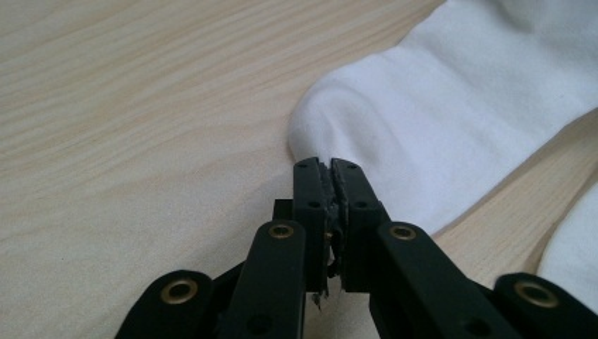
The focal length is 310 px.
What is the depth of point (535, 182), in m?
0.130
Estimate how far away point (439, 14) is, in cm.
16.3
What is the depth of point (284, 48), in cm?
15.1
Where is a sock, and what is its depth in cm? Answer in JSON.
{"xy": [443, 109], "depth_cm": 13.0}
